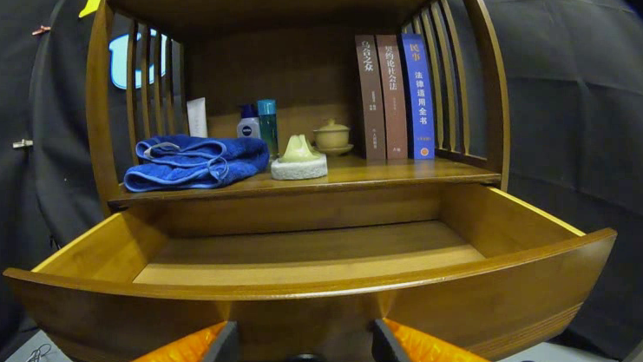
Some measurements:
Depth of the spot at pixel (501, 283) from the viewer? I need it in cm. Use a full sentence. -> Looking through the camera, the spot at pixel (501, 283) is about 13.0 centimeters away.
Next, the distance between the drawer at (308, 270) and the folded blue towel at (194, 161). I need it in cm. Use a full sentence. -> distance from the drawer at (308, 270) to the folded blue towel at (194, 161) is roughly 22.2 centimeters
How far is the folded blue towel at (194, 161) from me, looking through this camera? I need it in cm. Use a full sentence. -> The folded blue towel at (194, 161) appears at a camera distance of 35.5 centimeters.
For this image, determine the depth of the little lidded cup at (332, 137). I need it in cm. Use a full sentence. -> Seen from the camera, the little lidded cup at (332, 137) lies at a depth of 55.4 centimeters.
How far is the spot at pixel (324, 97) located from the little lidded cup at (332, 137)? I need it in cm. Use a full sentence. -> Between the spot at pixel (324, 97) and the little lidded cup at (332, 137), the distance is 14.6 centimeters.
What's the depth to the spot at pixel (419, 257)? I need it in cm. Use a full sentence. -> The spot at pixel (419, 257) is at a depth of 35.0 centimeters.
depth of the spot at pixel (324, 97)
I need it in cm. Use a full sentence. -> The spot at pixel (324, 97) appears at a camera distance of 63.2 centimeters.
